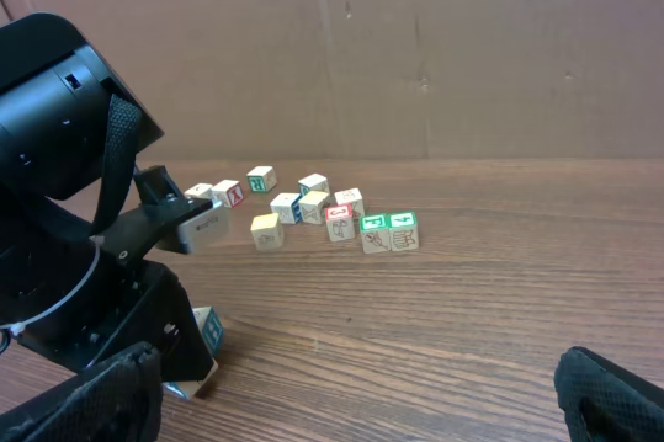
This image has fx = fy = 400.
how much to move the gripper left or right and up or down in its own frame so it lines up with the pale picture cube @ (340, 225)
1.4 inches to the left / 4.9 inches down
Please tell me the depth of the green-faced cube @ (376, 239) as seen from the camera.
16.9 inches
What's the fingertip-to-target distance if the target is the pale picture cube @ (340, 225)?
14.4 inches
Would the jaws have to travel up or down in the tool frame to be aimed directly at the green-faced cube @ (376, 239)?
down
